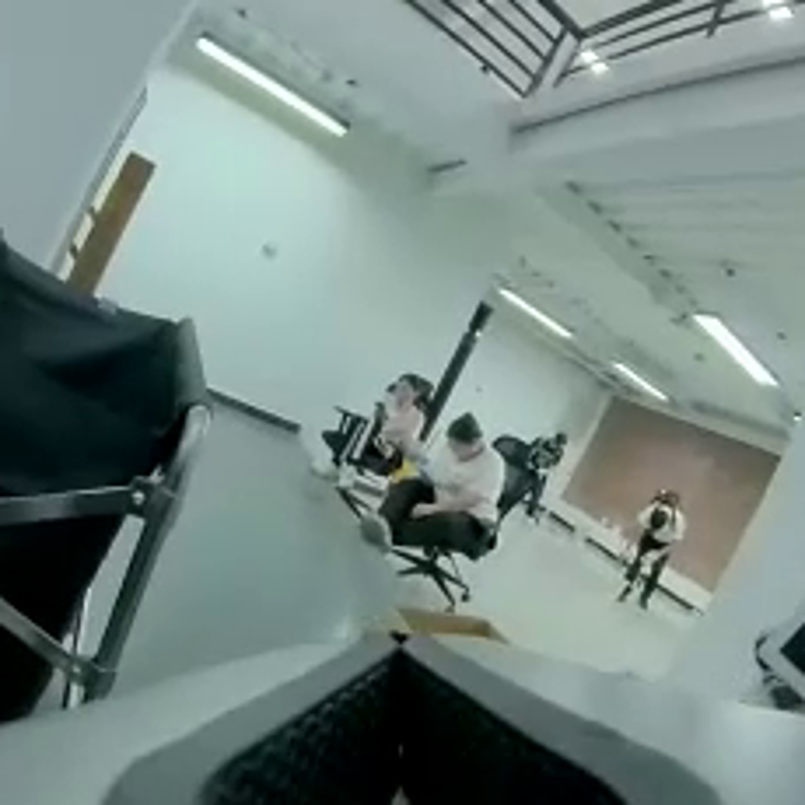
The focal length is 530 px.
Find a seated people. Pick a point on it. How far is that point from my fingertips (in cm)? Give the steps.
Where the fingertips would meet: at (439, 627), depth ≈ 11.0 cm
Seated people: at (446, 505), depth ≈ 304.1 cm
Ahead = object depth − fingertip depth = 304.1 − 11.0 = 293.1 cm
Right of the fingertips ≈ 24.4 cm
Down from the fingertips ≈ 65.7 cm
Total distance = √(ahead² + right² + down²) = √(293.1² + 24.4² + 65.7²) = 301.4 cm
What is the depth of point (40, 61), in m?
0.922
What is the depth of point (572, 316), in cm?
497.5
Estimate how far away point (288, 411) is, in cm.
422.3
